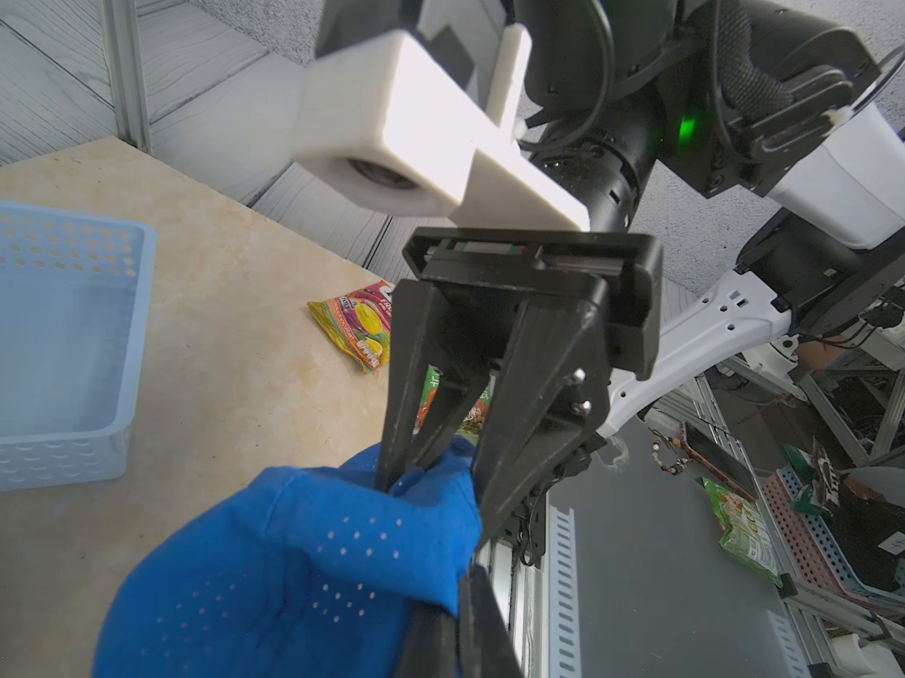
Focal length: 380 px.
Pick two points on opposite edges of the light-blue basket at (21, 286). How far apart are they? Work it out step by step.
Physical span ~ 24.6 cm
Edge pixels: (22, 204), (22, 488)
Span in pixels = 488 - 204 = 284 px
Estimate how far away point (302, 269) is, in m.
0.592
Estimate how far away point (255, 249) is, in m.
0.573
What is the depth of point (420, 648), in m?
0.064
